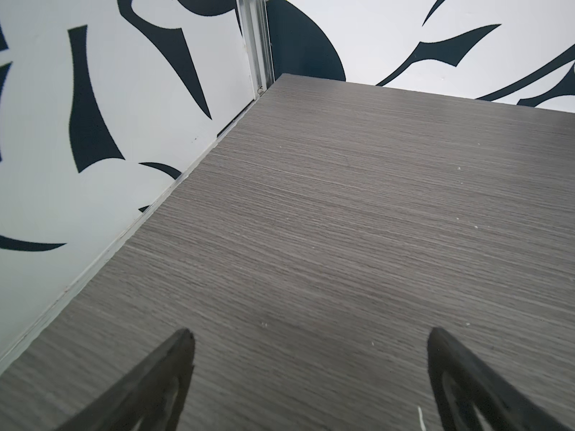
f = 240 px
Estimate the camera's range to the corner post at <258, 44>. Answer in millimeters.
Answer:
398 millimeters
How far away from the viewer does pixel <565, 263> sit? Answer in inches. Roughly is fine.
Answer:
7 inches
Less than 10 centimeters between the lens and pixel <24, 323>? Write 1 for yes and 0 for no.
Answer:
0
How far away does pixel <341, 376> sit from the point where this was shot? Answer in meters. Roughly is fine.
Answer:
0.14 meters
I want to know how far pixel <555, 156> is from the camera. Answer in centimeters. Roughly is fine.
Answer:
26 centimeters
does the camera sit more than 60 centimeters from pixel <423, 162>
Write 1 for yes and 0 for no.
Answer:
0
